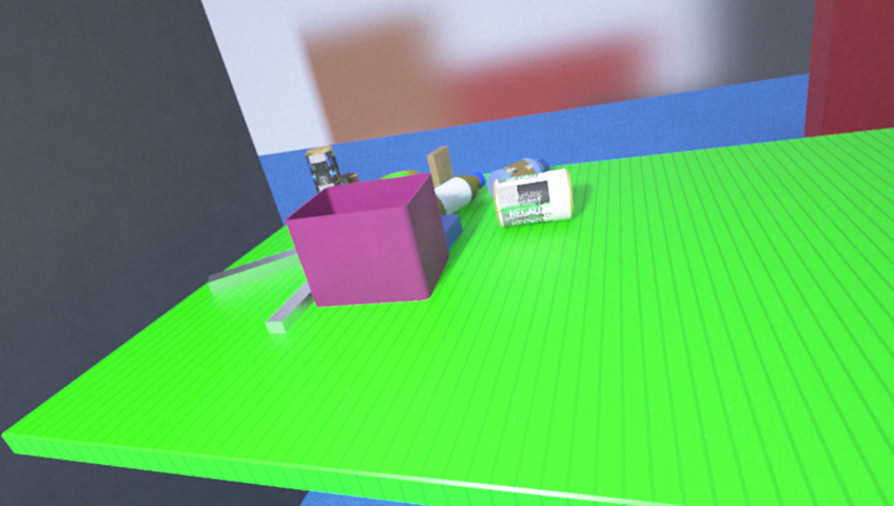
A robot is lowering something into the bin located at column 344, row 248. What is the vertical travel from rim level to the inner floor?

Approximately 4.8 in.

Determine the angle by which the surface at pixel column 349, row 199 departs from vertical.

Approximately 0 degrees.

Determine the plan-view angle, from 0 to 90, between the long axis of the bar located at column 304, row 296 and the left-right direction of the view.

Approximately 74 degrees.

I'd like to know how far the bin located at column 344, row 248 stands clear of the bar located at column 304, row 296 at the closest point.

Approximately 0.2 in.

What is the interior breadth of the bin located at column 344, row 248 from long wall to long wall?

Approximately 4.8 in.

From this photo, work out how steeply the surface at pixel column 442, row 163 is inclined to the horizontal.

Approximately 90 degrees.

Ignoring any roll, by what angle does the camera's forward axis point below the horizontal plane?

Approximately 24 degrees.

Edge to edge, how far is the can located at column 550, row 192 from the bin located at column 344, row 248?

Approximately 3.4 in.

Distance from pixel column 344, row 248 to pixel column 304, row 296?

Approximately 4.0 in.

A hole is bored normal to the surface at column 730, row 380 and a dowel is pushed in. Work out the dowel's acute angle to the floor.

Approximately 90 degrees.

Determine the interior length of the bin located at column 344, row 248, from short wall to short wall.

Approximately 6.2 in.

